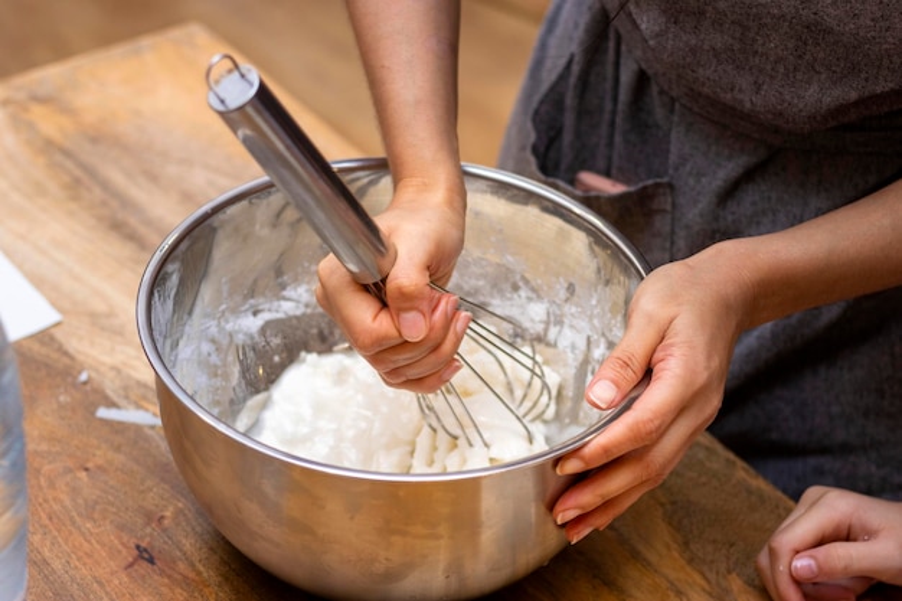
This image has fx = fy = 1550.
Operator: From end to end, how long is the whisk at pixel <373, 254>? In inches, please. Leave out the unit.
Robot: 9.9
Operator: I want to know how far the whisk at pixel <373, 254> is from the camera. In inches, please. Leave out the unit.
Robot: 32.7
